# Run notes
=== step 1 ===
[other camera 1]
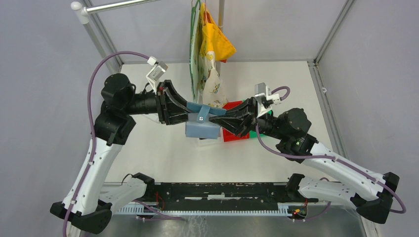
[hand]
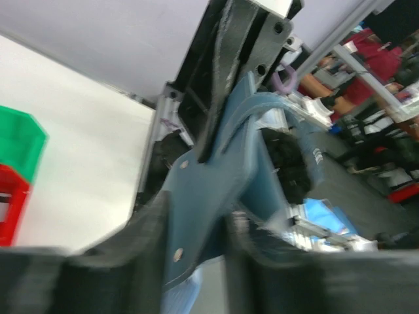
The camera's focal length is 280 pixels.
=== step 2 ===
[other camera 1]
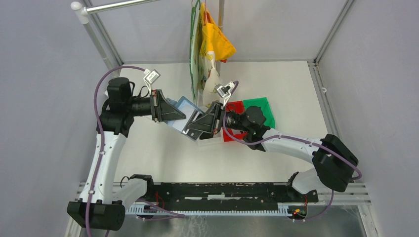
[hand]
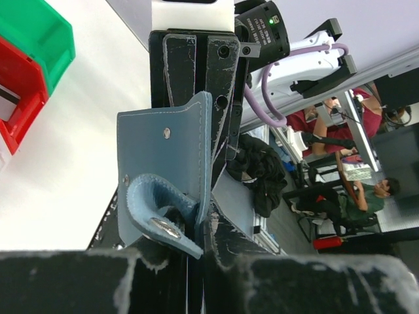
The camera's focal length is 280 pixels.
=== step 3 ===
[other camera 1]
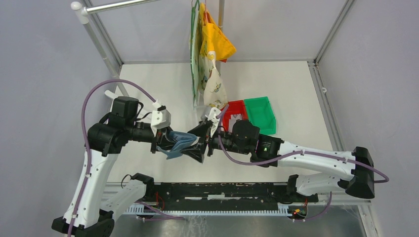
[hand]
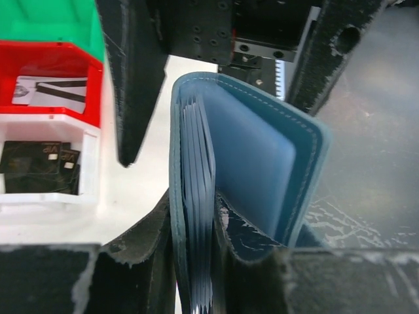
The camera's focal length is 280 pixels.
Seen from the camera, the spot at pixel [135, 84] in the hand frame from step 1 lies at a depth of 34.5 inches.
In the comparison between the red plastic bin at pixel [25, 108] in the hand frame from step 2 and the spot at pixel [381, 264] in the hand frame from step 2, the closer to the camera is the spot at pixel [381, 264] in the hand frame from step 2.
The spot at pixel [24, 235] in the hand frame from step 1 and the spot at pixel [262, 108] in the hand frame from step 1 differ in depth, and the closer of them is the spot at pixel [262, 108] in the hand frame from step 1.
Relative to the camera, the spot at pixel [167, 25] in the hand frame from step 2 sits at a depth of 7.7 inches.
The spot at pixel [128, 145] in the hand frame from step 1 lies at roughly 28.1 inches from the camera.
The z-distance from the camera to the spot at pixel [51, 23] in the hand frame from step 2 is 18.3 inches.
